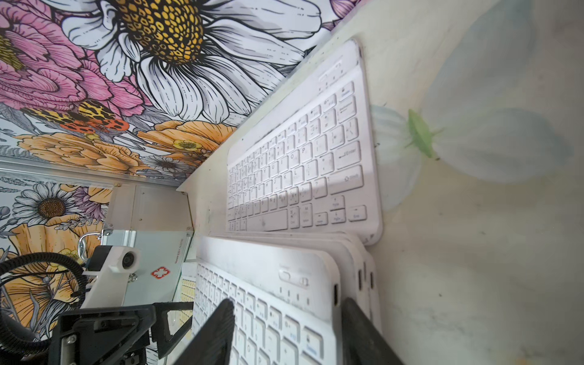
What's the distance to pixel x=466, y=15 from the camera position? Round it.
11 cm
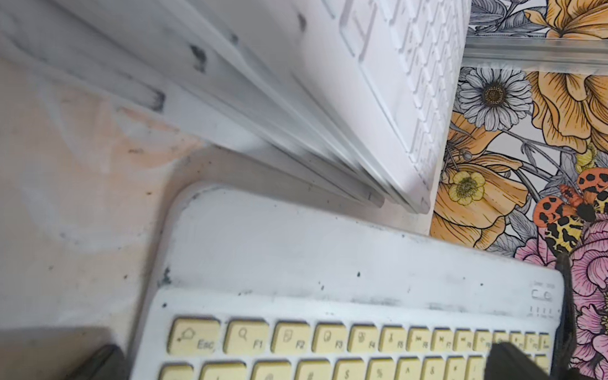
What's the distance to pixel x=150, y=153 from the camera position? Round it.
9 cm
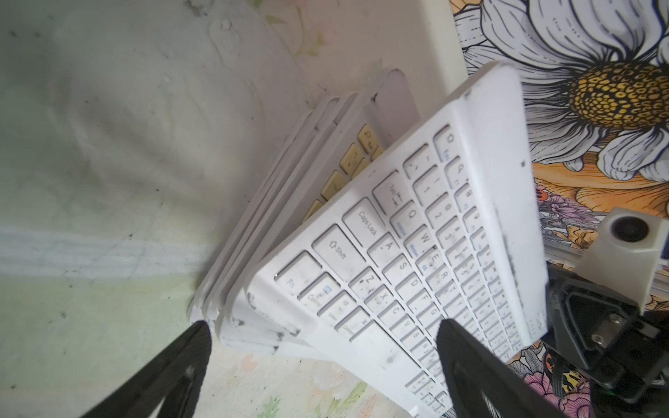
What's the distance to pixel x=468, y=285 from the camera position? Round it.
15 cm
